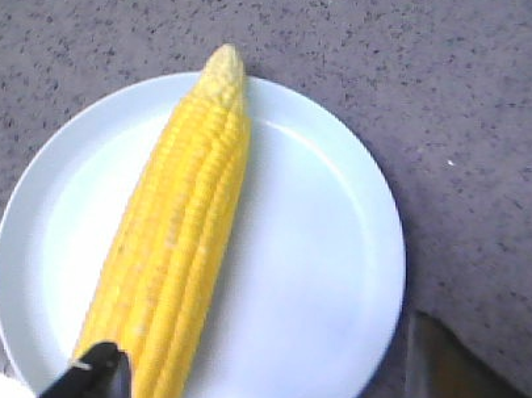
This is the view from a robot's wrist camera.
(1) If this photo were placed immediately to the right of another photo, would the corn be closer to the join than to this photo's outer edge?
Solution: Yes.
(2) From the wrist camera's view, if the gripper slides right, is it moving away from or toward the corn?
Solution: Away from.
